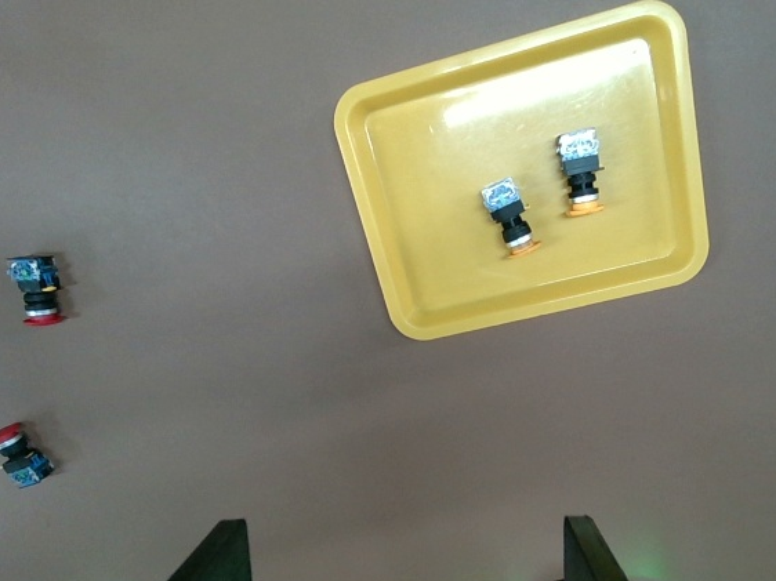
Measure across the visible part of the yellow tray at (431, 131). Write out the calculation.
True size ≈ 33.4 cm
Edge pixels: (363, 227), (695, 132)
Size in the image = √((695 − 363)² + (227 − 132)²) = 345 px
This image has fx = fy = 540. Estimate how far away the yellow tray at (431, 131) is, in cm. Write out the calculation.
Depth = focal length × true size / size in the image = 540 × 33.4 / 345 = 52.3 cm
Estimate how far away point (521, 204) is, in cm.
53.0
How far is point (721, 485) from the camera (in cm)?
64.2
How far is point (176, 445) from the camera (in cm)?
68.5
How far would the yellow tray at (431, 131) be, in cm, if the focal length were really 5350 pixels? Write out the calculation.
Depth = focal length × true size / size in the image = 5350 × 33.4 / 345 = 517.9 cm
